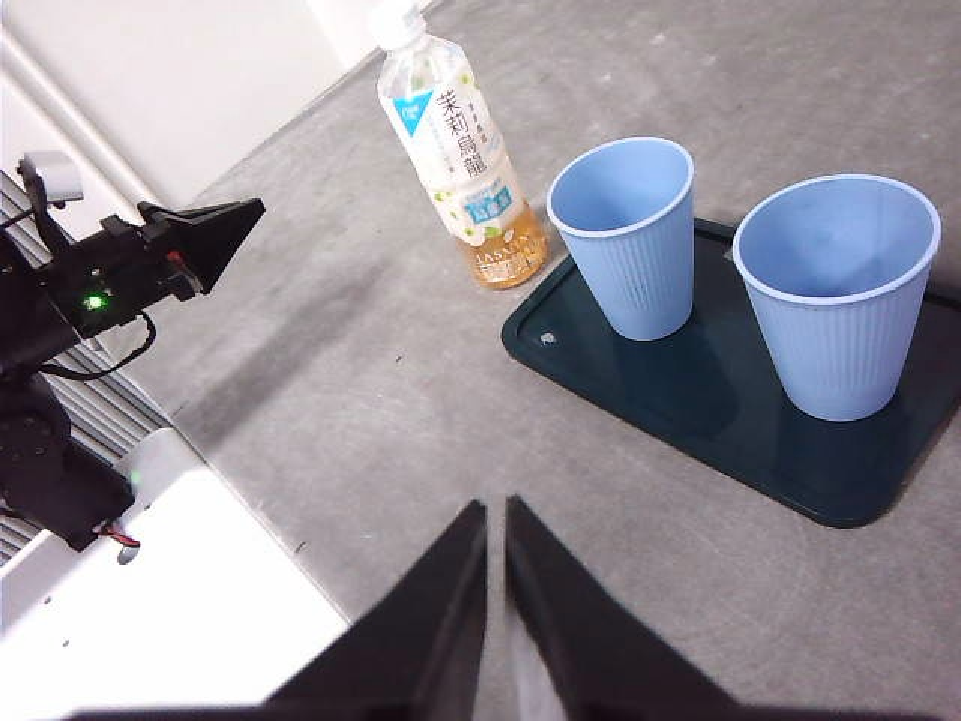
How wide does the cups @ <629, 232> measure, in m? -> roughly 0.073 meters
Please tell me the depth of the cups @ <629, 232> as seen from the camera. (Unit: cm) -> Looks like 35.7 centimeters.
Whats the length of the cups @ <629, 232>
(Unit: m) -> around 0.121 meters
